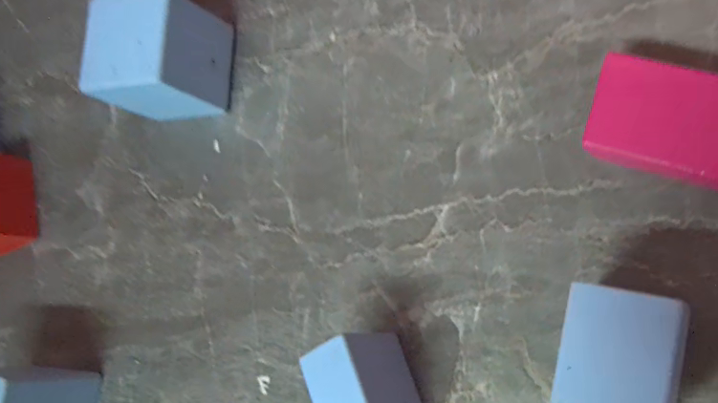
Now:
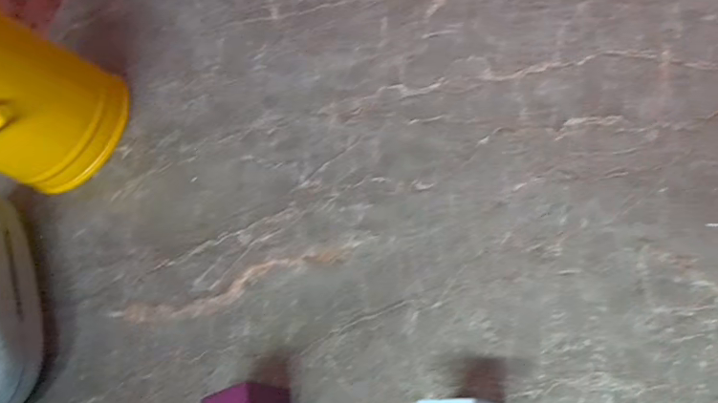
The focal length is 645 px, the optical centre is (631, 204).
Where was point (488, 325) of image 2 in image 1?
out of view
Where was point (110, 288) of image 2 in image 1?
out of view
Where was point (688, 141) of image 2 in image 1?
out of view
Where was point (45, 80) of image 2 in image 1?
out of view
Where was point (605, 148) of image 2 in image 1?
out of view
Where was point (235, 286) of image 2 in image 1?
out of view
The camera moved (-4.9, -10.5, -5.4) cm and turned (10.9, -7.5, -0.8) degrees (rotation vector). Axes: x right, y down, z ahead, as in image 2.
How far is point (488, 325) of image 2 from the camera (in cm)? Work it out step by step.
Match in image 1: out of view, so can't triangulate
Depth by eye ≈ 32.8 cm
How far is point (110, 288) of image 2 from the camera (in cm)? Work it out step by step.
Match in image 1: out of view, so can't triangulate
Depth by eye ≈ 41.4 cm
